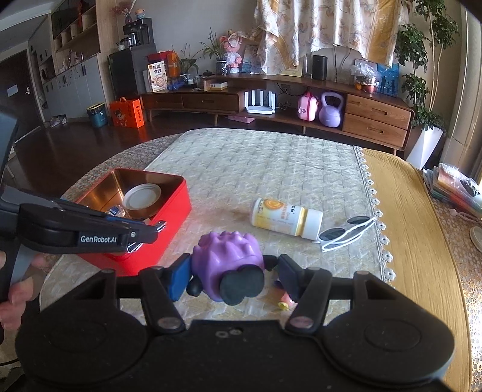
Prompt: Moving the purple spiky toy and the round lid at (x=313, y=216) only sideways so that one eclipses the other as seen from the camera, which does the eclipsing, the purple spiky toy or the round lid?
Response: The purple spiky toy.

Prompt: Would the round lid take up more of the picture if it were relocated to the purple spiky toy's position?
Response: Yes.

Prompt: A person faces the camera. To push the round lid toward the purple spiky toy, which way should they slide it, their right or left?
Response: Right.

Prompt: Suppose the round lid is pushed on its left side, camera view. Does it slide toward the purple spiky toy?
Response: No.

